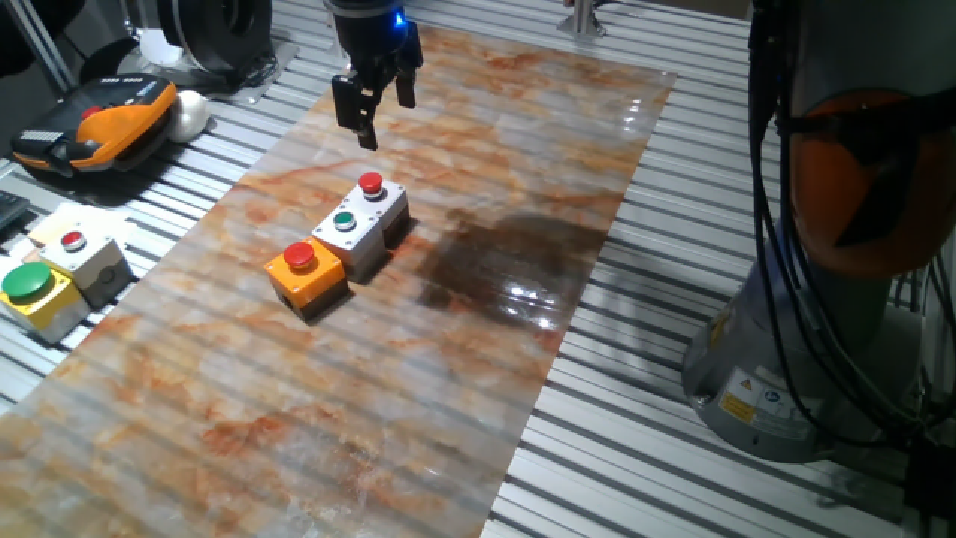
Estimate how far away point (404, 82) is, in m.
0.832
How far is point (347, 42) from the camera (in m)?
0.718
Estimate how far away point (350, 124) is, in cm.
75.1
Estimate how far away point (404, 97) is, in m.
0.850
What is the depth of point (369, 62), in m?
0.733
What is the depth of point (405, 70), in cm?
79.4
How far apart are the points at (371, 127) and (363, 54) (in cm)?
8.6
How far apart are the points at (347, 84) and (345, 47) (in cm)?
4.2
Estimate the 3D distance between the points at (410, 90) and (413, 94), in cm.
0.7
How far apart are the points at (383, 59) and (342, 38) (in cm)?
5.2
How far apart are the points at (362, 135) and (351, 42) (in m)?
0.106
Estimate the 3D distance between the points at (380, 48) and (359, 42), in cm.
2.2
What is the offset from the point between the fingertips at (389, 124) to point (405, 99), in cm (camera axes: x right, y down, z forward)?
1.8, -3.5, 1.8
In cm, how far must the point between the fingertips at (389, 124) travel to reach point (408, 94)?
4.6
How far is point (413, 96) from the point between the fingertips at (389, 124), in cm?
4.7
